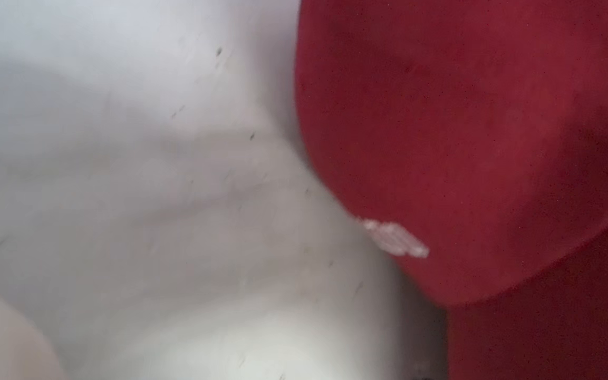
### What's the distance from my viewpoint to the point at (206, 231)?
14.7 cm

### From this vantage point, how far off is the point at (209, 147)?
15.5 cm

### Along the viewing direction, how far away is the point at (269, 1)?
18.9 cm

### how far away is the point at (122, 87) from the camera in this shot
13.9 cm

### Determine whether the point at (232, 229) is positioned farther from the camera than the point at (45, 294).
Yes

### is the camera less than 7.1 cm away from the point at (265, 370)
No

